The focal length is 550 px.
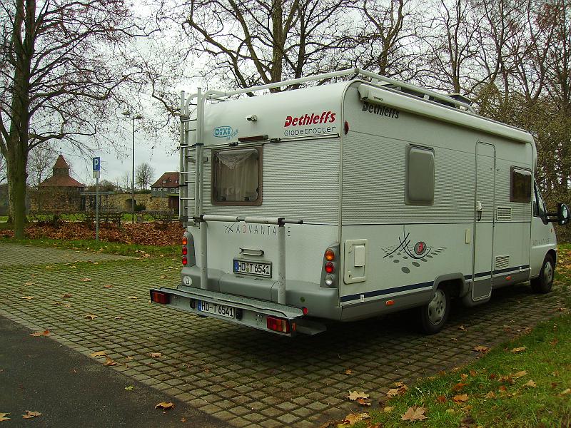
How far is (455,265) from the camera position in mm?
6770

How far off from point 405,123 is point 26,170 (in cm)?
1780

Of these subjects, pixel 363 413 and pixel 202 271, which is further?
pixel 202 271

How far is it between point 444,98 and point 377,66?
9.26 meters

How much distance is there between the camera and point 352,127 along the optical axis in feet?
17.5

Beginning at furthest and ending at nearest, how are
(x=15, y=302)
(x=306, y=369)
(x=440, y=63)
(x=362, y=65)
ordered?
(x=440, y=63) → (x=362, y=65) → (x=15, y=302) → (x=306, y=369)

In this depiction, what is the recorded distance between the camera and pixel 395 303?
19.2ft

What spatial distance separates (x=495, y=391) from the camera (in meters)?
4.28

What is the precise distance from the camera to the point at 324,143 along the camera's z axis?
5316 millimetres

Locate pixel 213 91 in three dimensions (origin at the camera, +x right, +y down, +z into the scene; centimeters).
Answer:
(-85, -144, 649)

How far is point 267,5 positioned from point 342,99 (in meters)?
11.3

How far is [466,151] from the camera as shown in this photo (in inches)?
275

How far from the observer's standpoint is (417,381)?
4949 millimetres

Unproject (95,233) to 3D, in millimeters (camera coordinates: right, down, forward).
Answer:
(-7474, 771, 21609)

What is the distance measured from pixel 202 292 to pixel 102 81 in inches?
600

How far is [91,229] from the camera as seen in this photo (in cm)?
2302

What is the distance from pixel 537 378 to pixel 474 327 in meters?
2.80

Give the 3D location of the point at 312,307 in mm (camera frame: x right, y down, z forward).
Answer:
(256, 891, 5258)

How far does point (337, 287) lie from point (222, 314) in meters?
1.26

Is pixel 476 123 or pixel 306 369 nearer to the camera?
pixel 306 369

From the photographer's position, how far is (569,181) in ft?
62.3

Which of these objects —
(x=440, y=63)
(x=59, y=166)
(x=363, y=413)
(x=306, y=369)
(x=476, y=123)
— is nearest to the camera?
(x=363, y=413)
